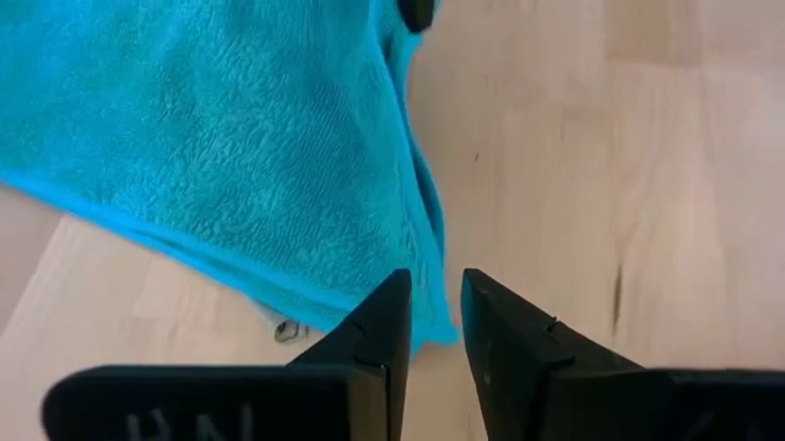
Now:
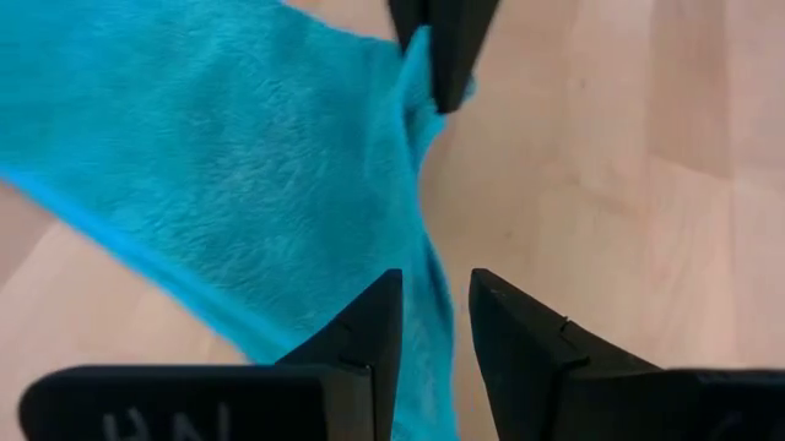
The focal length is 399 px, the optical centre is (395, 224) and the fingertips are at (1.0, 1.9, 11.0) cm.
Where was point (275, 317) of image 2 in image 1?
[270, 260]
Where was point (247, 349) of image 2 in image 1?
[252, 294]
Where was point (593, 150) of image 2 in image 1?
[552, 63]
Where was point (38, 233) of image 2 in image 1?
[50, 228]
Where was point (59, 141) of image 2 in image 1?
[50, 145]
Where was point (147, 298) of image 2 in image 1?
[155, 264]
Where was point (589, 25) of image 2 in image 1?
out of view
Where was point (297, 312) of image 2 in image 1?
[289, 253]
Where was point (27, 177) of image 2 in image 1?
[28, 178]
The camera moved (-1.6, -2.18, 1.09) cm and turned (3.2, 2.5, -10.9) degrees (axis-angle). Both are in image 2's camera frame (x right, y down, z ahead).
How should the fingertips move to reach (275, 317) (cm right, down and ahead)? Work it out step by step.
Match in image 1: (270, 260)
Lens distortion: small
Corrected for the turn = (270, 260) rotated by (-3.2, -2.5, 10.9) degrees = (243, 257)
Shift in y = 257 − 317 = -60 px
Pixels from centre = 257 − 224 = 33 px
Depth = (focal length × move down − pixels from centre × move ahead) / shift = (399 × (-2.18) − 33 × 1.09) / (-60) = (-869.82 − 35.97) / (-60) = -905.79 / (-60) = 15.1 cm
Right of the camera = (x − centre x) × depth / focal length = (275 − 395) × 15.1 / 399 = -4.5 cm
Down from the camera = (y − centre y) × depth / focal length = (317 − 224) × 15.1 / 399 = 3.5 cm
Offset = (right, down, depth) − fingertips = (-4.5, 3.5, 15.1) − (1.0, 1.9, 11.0) = (-5.5, 1.6, 4.1) cm
Between the fingers? no
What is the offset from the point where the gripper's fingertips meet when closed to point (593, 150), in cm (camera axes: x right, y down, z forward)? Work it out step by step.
Match in image 1: (552, 63)
Lens distortion: small
Corrected for the turn = (552, 63) rotated by (-3.2, -2.5, 10.9) degrees = (554, 120)
Shift in x = 554 − 593 = -39 px
Pixels from centre = 554 − 395 = 159 px
Depth = (focal length × move right − pixels from centre × move ahead) / shift = (399 × (-1.6) − 159 × 1.09) / (-39) = (-638.4 − 173.31) / (-39) = -811.71 / (-39) = 20.8 cm
Right of the camera = (x − centre x) × depth / focal length = (593 − 395) × 20.8 / 399 = 10.3 cm
Down from the camera = (y − centre y) × depth / focal length = (150 − 224) × 20.8 / 399 = -3.9 cm
Offset = (right, down, depth) − fingertips = (10.3, -3.9, 20.8) − (1.0, 1.9, 11.0) = (9.3, -5.8, 9.8) cm
Between the fingers? no
